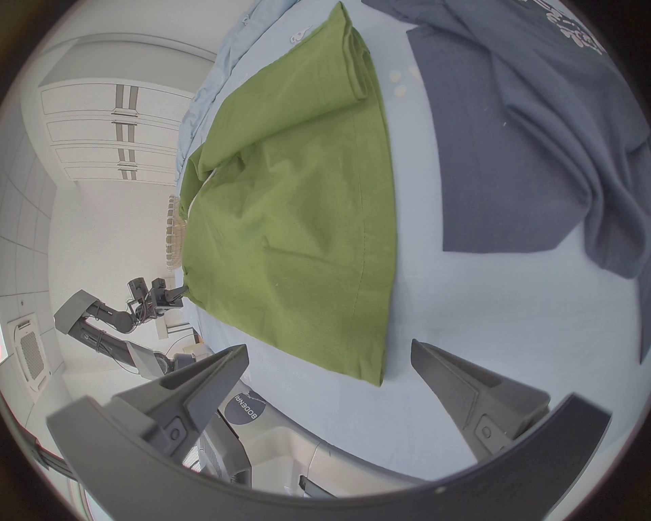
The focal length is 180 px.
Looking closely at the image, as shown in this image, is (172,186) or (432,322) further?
(172,186)

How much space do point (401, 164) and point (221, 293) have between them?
11.40 inches

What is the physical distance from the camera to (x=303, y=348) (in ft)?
0.467

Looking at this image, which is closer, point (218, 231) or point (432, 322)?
point (432, 322)

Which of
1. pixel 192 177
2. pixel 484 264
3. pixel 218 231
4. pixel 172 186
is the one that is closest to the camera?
pixel 484 264

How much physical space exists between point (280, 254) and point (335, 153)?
0.099m

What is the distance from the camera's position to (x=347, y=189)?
0.118 m

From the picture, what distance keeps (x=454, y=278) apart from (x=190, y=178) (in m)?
0.410

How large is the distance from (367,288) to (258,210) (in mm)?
124

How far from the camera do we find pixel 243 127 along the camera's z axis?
5.70 inches

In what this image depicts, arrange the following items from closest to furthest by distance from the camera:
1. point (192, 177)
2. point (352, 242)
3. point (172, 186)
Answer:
point (352, 242) → point (192, 177) → point (172, 186)

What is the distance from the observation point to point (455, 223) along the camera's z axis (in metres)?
0.079

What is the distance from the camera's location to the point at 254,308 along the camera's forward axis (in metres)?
0.199

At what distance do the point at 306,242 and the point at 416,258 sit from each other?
0.082 metres

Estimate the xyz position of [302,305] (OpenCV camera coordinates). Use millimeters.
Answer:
(-19, 37, 143)

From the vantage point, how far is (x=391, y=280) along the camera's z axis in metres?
0.103

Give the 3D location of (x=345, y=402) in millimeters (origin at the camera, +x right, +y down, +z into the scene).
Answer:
(19, 128, 132)

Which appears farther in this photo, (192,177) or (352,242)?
(192,177)

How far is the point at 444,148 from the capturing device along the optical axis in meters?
0.078

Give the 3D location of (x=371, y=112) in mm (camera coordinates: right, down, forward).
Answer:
(33, -105, 99)

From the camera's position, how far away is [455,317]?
0.264 feet

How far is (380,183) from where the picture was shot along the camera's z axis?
0.103 metres

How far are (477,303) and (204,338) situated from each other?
0.613 m
